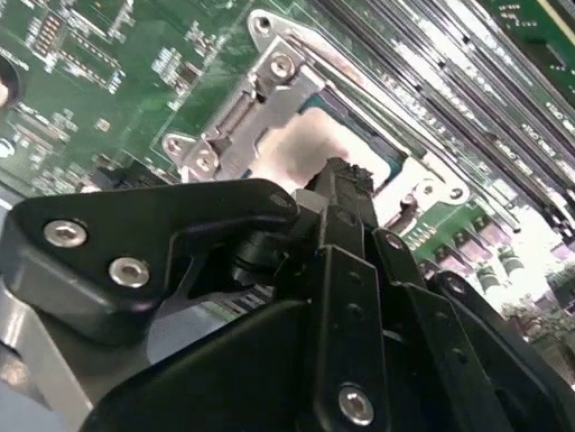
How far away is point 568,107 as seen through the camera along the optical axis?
145 mm

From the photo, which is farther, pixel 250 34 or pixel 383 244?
pixel 250 34

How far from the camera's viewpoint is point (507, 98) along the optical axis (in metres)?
0.147

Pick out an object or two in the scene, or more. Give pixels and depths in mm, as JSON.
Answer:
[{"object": "cpu cover", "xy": [248, 112], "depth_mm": 155}]

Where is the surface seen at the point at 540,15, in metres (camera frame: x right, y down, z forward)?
(0.065, -0.051, 0.109)

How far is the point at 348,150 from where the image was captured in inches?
6.18

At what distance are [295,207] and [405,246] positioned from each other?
35mm

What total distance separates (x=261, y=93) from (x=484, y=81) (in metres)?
0.075

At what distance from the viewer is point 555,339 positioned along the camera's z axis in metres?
0.200

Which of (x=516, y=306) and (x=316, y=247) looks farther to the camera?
(x=516, y=306)

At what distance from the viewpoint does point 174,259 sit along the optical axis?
87 mm

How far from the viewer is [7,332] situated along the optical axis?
74mm

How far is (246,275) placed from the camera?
0.108 metres

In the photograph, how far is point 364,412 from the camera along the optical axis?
0.062 metres

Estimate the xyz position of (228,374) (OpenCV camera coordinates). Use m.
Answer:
(-0.009, 0.023, 0.066)

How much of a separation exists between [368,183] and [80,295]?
0.107 metres

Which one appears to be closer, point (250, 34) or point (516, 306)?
point (250, 34)

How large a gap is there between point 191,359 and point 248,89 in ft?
0.345
